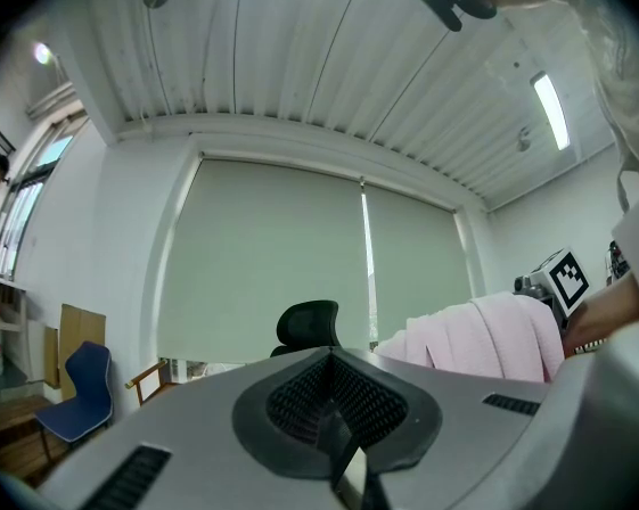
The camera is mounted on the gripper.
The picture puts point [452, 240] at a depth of 2.2 m.
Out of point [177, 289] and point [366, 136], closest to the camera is point [177, 289].
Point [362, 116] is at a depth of 1.5 m.
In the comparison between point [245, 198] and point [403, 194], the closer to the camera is point [245, 198].
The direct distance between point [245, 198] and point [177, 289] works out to 1.0 m.
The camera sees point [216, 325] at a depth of 1.1 m.
